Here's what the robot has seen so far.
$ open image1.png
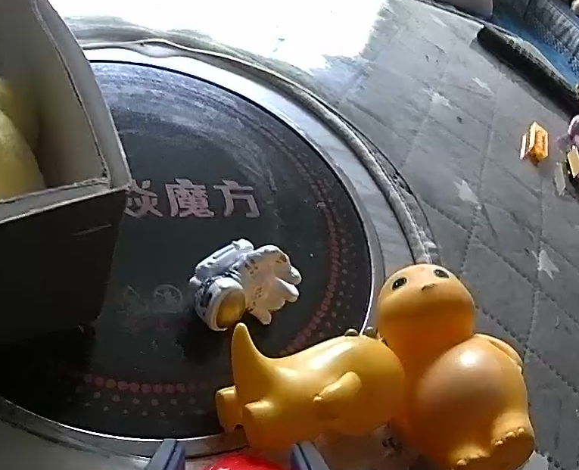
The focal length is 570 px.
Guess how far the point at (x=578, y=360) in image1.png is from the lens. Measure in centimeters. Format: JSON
{"value_cm": 29.6}

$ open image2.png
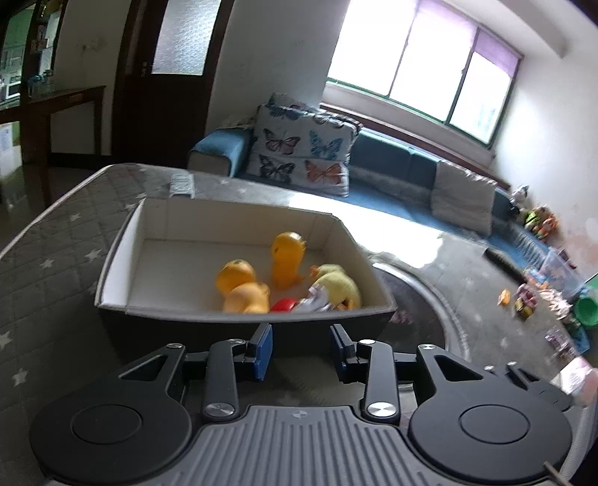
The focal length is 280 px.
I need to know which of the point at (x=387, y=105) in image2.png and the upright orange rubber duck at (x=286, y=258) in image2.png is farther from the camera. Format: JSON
{"value": "point at (x=387, y=105) in image2.png"}

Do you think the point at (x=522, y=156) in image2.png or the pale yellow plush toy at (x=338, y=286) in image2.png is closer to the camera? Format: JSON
{"value": "pale yellow plush toy at (x=338, y=286) in image2.png"}

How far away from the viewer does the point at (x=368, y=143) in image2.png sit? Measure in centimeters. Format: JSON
{"value_cm": 175.8}

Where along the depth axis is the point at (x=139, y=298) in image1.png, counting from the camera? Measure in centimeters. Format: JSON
{"value_cm": 21.3}

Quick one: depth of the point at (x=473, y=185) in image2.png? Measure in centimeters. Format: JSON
{"value_cm": 179.3}

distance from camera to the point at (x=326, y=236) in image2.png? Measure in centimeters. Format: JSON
{"value_cm": 41.6}

